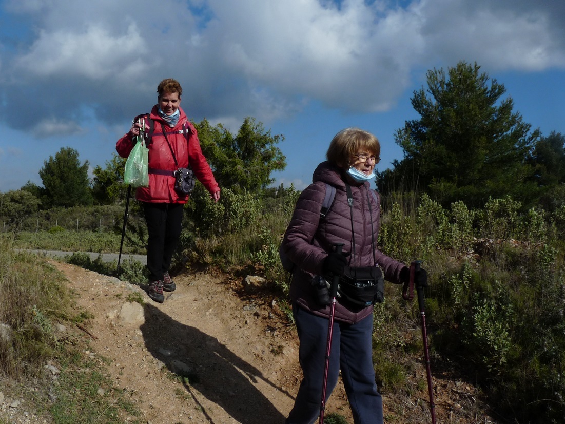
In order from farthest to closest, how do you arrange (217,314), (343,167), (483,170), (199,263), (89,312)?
(483,170) → (199,263) → (217,314) → (89,312) → (343,167)

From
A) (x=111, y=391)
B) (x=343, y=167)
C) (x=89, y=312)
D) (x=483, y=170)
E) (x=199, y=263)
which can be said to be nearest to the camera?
(x=343, y=167)

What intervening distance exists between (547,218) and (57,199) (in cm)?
4330

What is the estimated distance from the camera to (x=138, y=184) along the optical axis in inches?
181

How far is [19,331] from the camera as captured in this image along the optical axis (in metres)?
3.65

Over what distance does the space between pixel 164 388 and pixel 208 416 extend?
1.38 ft

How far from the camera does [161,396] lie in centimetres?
368

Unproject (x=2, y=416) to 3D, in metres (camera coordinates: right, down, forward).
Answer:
(-1.80, 1.31, 3.05)

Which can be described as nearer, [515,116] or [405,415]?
[405,415]

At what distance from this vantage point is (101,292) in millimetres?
4797

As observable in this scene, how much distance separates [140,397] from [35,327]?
39.1 inches

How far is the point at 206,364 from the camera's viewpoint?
4328mm

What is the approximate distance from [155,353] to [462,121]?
19555mm

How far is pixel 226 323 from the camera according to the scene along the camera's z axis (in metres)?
5.06

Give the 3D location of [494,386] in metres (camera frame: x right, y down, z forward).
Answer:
(1.82, 1.49, 4.03)

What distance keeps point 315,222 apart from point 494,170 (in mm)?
20002

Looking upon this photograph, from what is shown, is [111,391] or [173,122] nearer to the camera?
[111,391]

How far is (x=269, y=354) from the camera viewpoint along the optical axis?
4.58 m

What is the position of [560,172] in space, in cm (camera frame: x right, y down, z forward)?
(2450, -346, 4131)

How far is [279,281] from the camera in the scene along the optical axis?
5.30 metres

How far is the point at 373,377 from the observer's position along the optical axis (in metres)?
2.88

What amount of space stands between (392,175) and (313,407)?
1840cm
